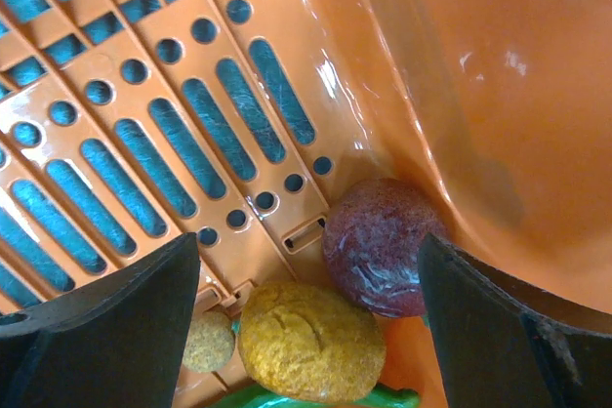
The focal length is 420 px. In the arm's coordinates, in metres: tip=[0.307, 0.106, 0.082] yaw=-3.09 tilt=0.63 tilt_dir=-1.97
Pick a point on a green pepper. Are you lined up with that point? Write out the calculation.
Green pepper: pixel (253, 406)
Going straight down, the gripper lands at: (275, 193)
Gap right in the picture ≈ -0.019 m
Gap up in the picture ≈ -0.101 m
Picture right, in the arm's axes = (cos(yaw), sin(yaw)) = (cos(-3.09), sin(-3.09)) = (-0.999, -0.052)
Picture up, in the arm's axes = (-sin(yaw), cos(yaw)) = (0.052, -0.999)
Move = gap right · picture right + gap up · picture up = -0.019 · (-0.999, -0.052) + (-0.101) · (0.052, -0.999) = (0.014, 0.102) m
Target = tip + move = (0.307, 0.106) + (0.014, 0.102) = (0.321, 0.208) m
Distance to move = √(0.014² + 0.102²) = 0.103 m
Lined up (within 0.02 m)? 0.103 ≥ 0.02, so no
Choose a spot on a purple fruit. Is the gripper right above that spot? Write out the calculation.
Purple fruit: pixel (383, 219)
Going straight down, the gripper lands at: (275, 193)
Gap right in the picture ≈ 0.034 m
Gap up in the picture ≈ 0.000 m
Picture right, in the arm's axes = (cos(yaw), sin(yaw)) = (cos(-3.09), sin(-3.09)) = (-0.999, -0.052)
Picture up, in the arm's axes = (-sin(yaw), cos(yaw)) = (0.052, -0.999)
Move = gap right · picture right + gap up · picture up = 0.034 · (-0.999, -0.052) + 0.000 · (0.052, -0.999) = (-0.034, -0.002) m
Target = tip + move = (0.307, 0.106) + (-0.034, -0.002) = (0.273, 0.104) m
Distance to move = √((-0.034)² + (-0.002)²) = 0.034 m
Lined up (within 0.02 m)? 0.034 ≥ 0.02, so no
